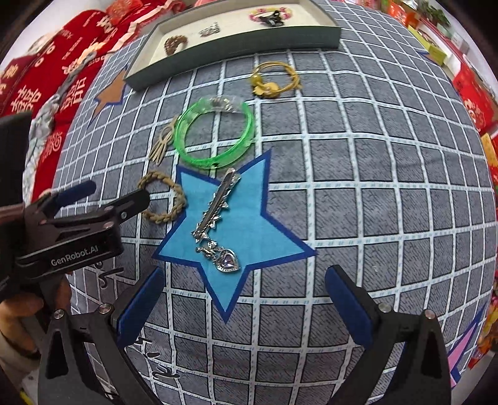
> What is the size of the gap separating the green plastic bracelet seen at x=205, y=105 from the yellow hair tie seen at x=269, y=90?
about 17 millimeters
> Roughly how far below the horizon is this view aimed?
about 73°
